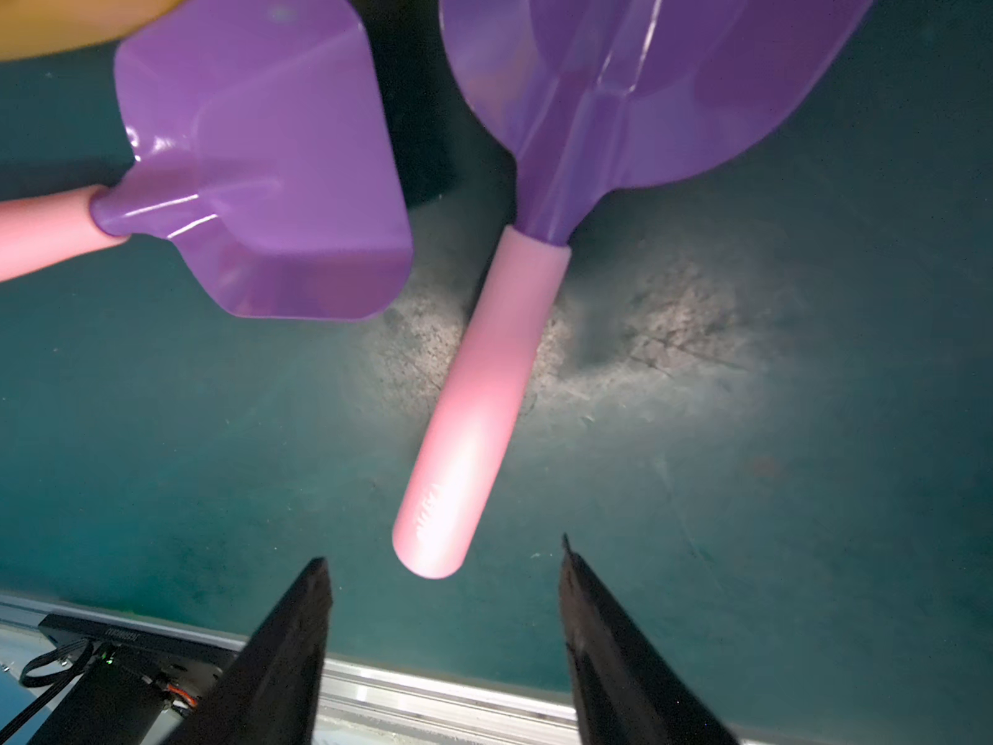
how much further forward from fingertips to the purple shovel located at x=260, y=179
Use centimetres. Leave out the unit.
5.5
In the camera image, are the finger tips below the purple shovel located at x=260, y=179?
yes
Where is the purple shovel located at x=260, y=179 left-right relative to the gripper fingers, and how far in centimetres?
left by 4.8
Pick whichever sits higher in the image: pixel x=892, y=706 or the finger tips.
the finger tips
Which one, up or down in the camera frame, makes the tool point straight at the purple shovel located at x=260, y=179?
up
